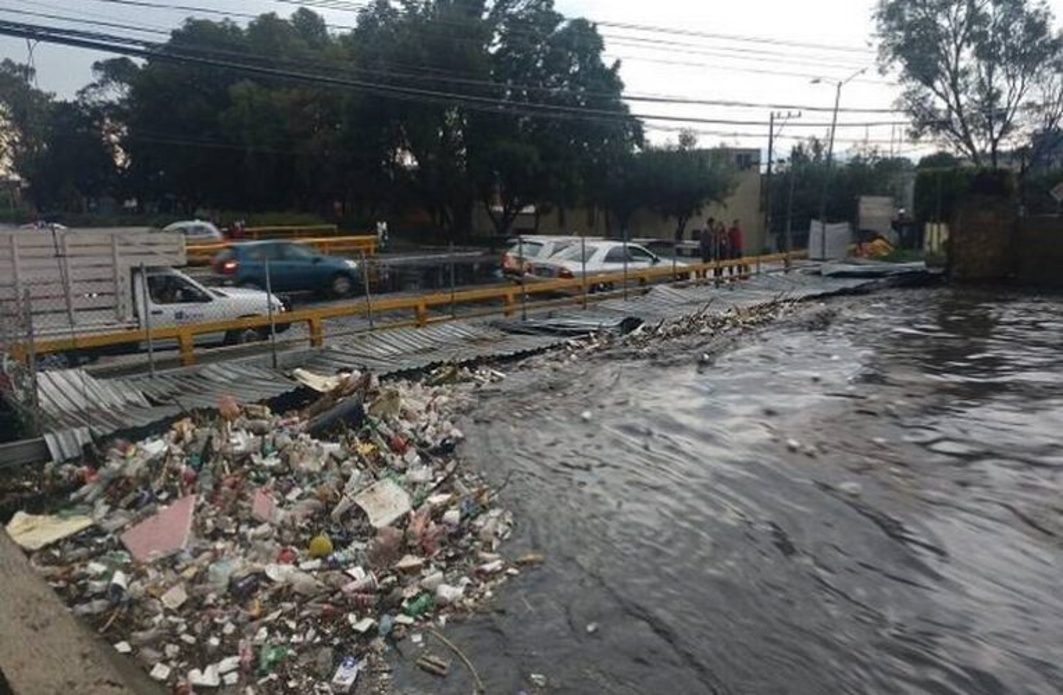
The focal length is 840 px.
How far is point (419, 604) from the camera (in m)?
4.97
